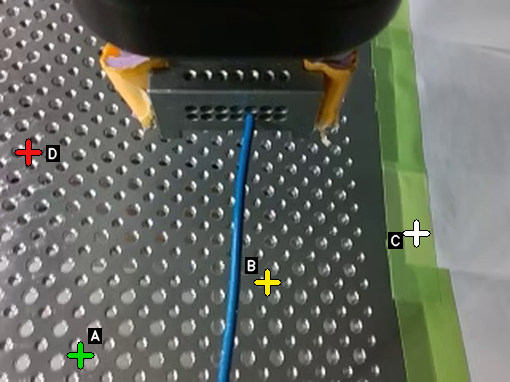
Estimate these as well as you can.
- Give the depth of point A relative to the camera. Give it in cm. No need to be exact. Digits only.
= 30
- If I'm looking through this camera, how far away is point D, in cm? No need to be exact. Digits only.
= 33
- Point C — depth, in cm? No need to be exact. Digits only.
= 39
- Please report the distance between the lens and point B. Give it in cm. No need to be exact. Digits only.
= 34
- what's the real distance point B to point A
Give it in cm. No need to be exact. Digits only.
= 13
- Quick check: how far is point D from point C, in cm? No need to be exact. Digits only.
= 30
